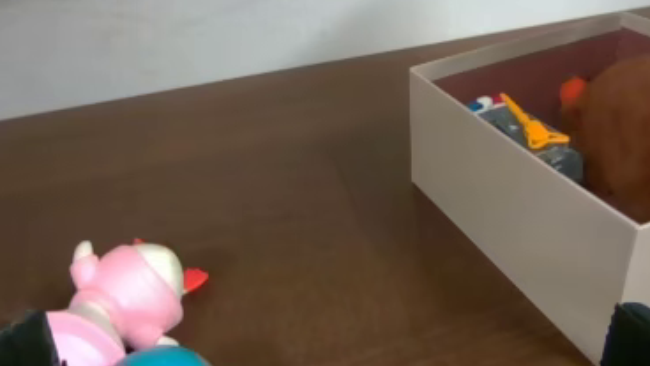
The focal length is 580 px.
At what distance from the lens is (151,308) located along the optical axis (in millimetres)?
313

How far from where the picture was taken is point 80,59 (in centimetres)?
58.1

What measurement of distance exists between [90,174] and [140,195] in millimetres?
65

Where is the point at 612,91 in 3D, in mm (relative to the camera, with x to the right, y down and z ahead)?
(180, -57, 351)

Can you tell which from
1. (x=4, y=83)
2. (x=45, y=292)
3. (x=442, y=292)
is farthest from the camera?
(x=4, y=83)

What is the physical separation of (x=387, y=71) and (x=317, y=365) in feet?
1.21

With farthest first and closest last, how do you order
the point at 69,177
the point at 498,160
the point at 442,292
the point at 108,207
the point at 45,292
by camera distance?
the point at 69,177, the point at 108,207, the point at 45,292, the point at 442,292, the point at 498,160

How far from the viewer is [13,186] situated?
487 mm

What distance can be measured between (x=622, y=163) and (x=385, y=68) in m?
0.32

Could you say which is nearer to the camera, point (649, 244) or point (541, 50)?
point (649, 244)

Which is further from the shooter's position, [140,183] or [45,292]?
[140,183]

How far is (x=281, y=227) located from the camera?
40.5 cm

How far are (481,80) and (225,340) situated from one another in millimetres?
242

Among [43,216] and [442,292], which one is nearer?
[442,292]

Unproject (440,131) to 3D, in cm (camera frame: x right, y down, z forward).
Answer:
(7.3, -3.2, 35.9)

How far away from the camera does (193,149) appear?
50.7 centimetres

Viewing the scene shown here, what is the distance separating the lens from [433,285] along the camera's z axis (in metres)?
0.34

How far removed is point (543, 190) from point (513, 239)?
0.167ft

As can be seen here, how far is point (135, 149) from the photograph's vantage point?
51.7 cm

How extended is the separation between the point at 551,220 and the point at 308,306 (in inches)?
5.72

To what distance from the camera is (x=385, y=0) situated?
0.61 metres

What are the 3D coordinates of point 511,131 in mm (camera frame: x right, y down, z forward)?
(117, -32, 356)

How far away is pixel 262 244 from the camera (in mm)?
391
